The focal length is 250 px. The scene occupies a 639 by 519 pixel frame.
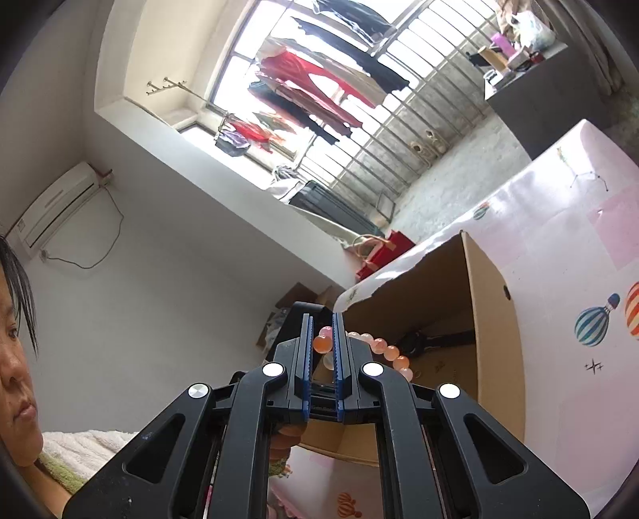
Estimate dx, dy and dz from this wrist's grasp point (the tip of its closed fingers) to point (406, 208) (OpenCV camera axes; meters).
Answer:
(0.734, -0.482, 1.974)

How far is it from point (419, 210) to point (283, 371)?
1.993m

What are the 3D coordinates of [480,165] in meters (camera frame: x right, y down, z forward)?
(1.071, -0.632, 1.354)

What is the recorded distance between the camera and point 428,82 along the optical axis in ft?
4.965

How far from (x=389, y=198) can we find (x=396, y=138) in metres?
0.645

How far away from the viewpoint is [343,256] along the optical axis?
4.736 feet

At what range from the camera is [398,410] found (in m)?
0.055

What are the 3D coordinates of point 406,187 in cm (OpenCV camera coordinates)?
(84.0, -72.8, 237.8)

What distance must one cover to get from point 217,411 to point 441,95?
7.548ft

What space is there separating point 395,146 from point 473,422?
7.975 feet

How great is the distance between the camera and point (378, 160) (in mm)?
2283

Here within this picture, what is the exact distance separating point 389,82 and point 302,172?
4.579 feet

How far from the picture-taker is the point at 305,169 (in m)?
2.509

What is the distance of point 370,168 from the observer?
236.8cm

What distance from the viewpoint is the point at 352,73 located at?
135.2cm

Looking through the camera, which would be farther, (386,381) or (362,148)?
(362,148)

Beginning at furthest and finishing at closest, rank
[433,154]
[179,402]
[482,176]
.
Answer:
1. [433,154]
2. [482,176]
3. [179,402]

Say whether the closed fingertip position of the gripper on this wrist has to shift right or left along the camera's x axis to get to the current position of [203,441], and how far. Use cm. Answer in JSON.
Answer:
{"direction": "left", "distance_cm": 3.6}

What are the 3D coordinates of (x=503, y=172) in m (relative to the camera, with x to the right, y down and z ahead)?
(1.068, -0.507, 1.112)

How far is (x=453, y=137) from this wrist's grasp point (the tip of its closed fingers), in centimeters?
235.6

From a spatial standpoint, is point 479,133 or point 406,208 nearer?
point 479,133

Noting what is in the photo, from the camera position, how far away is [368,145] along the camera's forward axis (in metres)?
2.192

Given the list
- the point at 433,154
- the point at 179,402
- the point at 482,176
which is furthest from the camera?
the point at 433,154

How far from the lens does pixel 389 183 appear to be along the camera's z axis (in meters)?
2.422

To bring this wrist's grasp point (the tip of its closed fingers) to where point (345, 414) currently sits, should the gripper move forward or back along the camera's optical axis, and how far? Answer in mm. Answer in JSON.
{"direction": "back", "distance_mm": 66}

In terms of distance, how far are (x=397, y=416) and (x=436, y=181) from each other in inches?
84.13

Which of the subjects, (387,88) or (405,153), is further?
(405,153)
